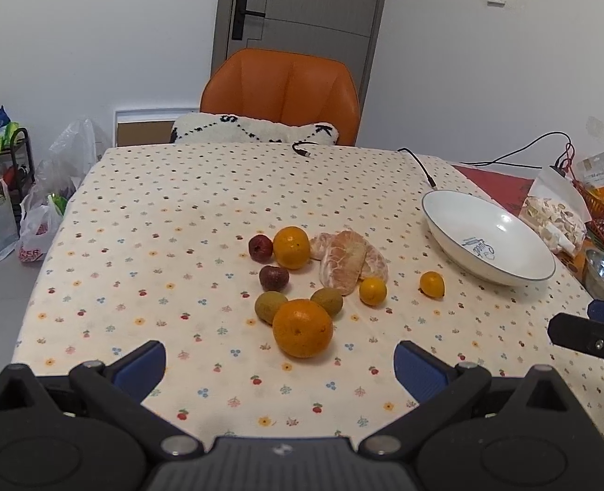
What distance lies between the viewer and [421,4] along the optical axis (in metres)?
1.317

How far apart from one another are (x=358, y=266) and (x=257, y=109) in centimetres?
84.7

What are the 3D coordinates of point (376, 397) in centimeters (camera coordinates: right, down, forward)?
(5.5, 11.0, 23.1)

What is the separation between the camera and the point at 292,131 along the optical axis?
968 millimetres

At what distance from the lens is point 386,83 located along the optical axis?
66.71 inches

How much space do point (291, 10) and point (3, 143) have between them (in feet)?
5.223

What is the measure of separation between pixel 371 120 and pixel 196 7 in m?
1.129

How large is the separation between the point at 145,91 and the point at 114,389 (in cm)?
180.7

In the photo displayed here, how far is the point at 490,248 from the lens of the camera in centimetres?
44.1

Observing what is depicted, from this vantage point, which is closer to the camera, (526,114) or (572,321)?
(572,321)

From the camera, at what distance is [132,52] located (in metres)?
1.365

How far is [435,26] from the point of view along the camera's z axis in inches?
50.11

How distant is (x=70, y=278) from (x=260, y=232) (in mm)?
207

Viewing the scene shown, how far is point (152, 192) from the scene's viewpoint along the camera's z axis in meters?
0.419

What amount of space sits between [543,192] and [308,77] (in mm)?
756

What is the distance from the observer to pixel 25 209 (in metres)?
1.296

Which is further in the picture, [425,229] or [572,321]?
[425,229]

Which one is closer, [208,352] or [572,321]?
[572,321]

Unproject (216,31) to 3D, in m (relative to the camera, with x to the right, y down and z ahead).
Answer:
(-0.402, -1.064, 1.441)

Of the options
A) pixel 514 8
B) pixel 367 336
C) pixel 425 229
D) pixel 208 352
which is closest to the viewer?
pixel 208 352

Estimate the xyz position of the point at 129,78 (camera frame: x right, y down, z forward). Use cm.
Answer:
(-84.5, -84.7, 143.5)

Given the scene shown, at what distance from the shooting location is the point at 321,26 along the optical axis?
159.2 cm

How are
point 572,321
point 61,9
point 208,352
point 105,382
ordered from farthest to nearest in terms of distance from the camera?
point 61,9 > point 208,352 > point 572,321 > point 105,382
